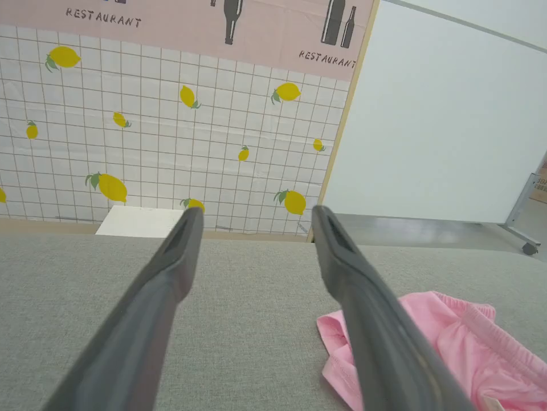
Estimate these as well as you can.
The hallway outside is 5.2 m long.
Tell me which of the spot at (26, 386) and the spot at (469, 141) sits nearer to the lens.
the spot at (26, 386)
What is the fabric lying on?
It is lying on a flat grey surface.
am i right that the garment seen at (457, 347) is further from camera than the spot at (286, 52)
True or false?
false
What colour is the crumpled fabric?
The crumpled fabric is pink.
What's the distance to the spot at (520, 30) from the camera position (metres)?
about 1.060 m
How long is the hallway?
5.2 m
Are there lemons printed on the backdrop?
Yes, there are.
